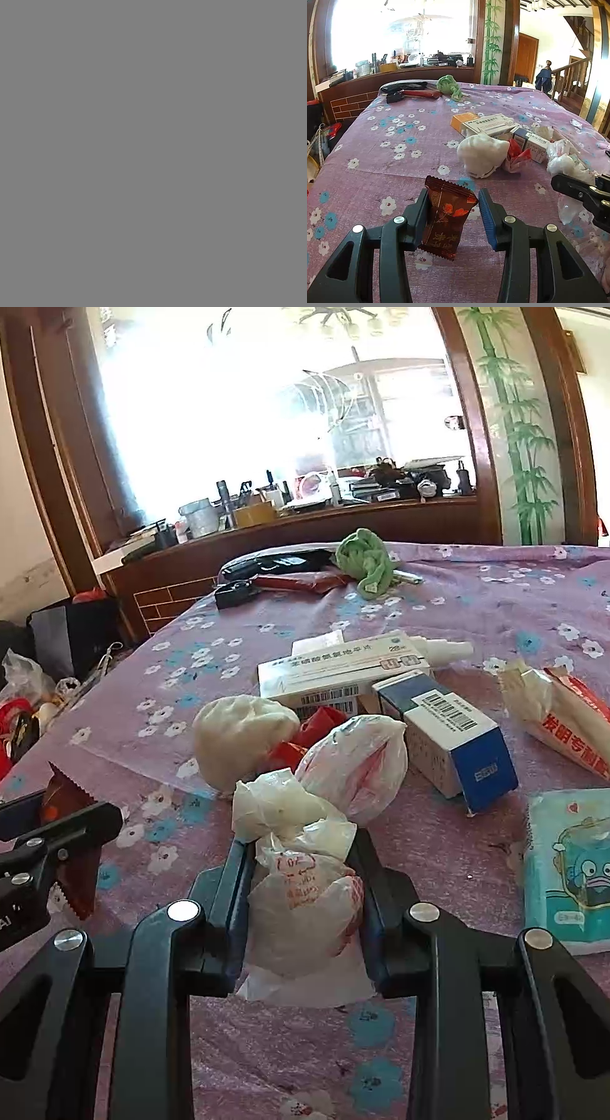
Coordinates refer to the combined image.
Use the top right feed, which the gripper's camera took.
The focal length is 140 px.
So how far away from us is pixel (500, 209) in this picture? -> Pixel (500, 209) sits 8.8 cm from the camera.
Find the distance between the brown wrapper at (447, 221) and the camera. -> The z-distance from the camera to the brown wrapper at (447, 221) is 9.7 cm.
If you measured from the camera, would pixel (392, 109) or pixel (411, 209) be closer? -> Measured from the camera, the closer of pixel (392, 109) and pixel (411, 209) is pixel (411, 209).
